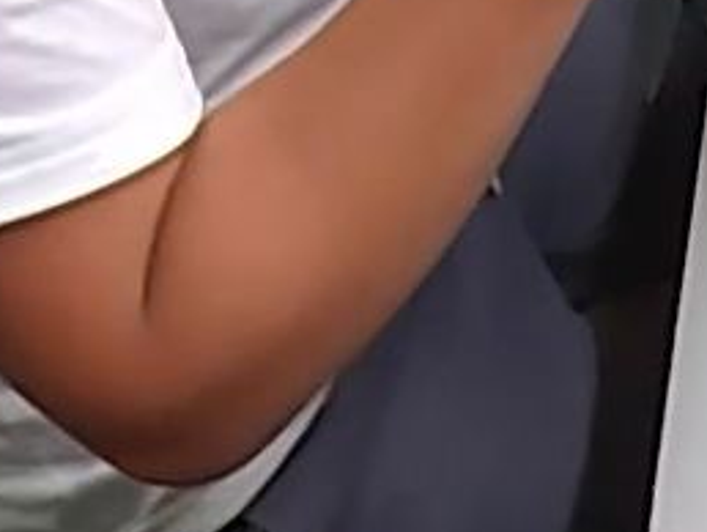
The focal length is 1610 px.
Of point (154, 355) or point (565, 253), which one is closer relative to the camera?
point (154, 355)

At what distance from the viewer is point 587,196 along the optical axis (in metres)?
0.893

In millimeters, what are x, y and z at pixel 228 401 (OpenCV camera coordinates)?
(-38, 42, 506)

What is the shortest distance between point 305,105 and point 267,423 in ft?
0.388

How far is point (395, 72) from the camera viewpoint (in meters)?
0.458

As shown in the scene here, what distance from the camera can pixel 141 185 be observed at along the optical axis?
1.540ft

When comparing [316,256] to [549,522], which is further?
[549,522]

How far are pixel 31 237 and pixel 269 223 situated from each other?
0.216ft

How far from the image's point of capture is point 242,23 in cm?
60.1

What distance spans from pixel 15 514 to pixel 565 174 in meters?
0.349

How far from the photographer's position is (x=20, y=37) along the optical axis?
1.478 feet

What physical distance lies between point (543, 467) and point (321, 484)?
14.5 centimetres

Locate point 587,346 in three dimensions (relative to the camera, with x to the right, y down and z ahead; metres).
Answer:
(0.133, 0.046, 0.911)

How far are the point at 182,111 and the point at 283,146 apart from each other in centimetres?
4.4

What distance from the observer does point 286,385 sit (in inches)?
20.20

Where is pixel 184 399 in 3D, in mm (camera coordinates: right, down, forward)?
(-51, 40, 499)

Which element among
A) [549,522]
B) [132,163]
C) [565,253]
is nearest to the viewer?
[132,163]

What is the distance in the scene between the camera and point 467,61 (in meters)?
0.459

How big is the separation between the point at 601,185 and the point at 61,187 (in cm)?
48.0

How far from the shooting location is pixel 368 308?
0.505m

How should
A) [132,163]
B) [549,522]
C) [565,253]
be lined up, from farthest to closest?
[565,253]
[549,522]
[132,163]

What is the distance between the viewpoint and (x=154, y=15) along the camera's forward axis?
0.489 metres
